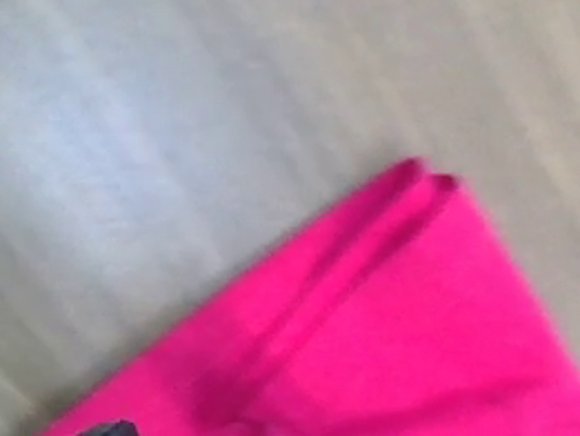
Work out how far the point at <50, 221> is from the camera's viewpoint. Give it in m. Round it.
0.23 m

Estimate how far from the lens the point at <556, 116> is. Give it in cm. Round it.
27 cm

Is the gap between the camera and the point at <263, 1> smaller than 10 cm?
No

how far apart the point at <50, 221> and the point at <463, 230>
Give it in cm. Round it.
11 cm

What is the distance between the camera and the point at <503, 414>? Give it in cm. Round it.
26 cm

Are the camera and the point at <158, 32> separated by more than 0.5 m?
No

